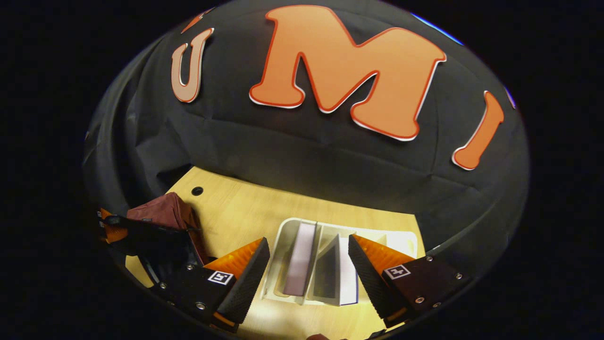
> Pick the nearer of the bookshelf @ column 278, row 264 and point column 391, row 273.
point column 391, row 273
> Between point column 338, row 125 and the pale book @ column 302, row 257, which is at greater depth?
point column 338, row 125
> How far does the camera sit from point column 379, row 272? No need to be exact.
approx. 70 mm
